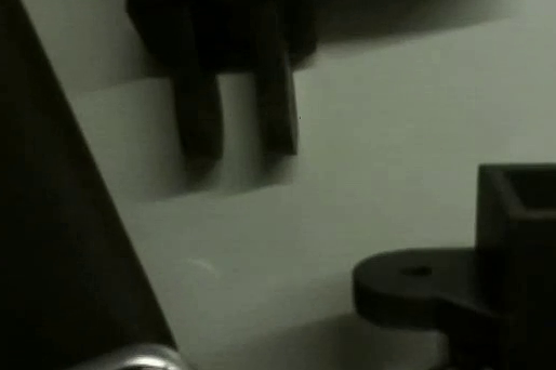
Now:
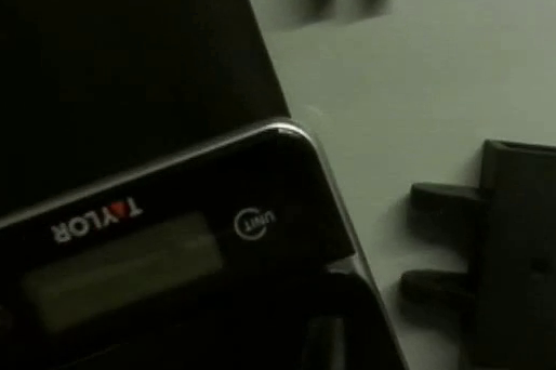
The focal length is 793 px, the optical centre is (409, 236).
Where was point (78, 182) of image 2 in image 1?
out of view
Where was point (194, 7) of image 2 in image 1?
[18, 202]
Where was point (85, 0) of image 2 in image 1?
out of view
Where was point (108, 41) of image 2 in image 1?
out of view
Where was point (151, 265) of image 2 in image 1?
out of view
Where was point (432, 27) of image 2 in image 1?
[350, 198]
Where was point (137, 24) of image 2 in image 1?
out of view
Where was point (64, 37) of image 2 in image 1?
out of view
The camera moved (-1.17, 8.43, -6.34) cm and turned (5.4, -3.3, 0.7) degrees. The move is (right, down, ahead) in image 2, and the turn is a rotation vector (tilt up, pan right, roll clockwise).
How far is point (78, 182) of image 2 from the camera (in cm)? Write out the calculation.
Match in image 1: out of view, so can't triangulate
Depth ≈ 25.6 cm
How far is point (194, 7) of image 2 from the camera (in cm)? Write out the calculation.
Match in image 1: (18, 202)
Lens distortion: small
With the camera's turn undone = (18, 202) rotated by (-5.4, 3.3, -0.7) degrees = (73, 281)
Shift in y = 281 - 7 = 274 px
Pixels from centre = 281 - 236 = 45 px
Depth = (focal length × move down - pixels from centre × move ahead) / shift = (793 × 8.43 - 45 × (-6.34)) / 274 = (6684.99 - (-285.3)) / 274 = 6970.29 / 274 = 25.4 cm
